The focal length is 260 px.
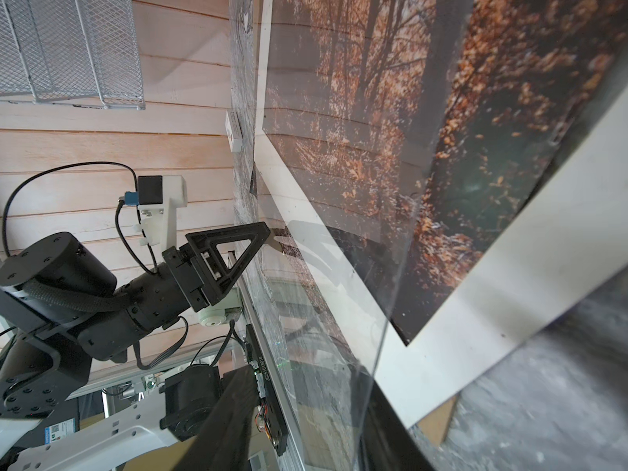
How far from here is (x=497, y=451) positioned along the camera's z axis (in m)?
0.109

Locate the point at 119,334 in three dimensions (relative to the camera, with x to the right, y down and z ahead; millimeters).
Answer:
(-192, 92, 251)

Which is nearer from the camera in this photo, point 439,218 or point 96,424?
point 439,218

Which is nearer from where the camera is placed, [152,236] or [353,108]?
[353,108]

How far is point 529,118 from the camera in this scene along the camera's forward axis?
3.23 inches

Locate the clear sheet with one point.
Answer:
(330, 285)

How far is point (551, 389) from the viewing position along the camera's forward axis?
0.295 feet

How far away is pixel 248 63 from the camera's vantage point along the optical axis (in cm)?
33.3

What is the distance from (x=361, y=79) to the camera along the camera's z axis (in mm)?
141

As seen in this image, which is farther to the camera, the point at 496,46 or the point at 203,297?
the point at 203,297

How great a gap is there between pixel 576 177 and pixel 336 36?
0.138m

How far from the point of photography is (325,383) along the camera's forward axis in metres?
0.243

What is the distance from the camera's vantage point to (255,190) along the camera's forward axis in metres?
0.371

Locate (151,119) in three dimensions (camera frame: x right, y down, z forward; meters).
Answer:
(-0.301, -0.201, 0.468)

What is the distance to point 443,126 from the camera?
0.105 meters

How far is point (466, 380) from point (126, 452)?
0.449 meters

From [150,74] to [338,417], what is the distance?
54.8 centimetres

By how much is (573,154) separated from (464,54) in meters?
0.046
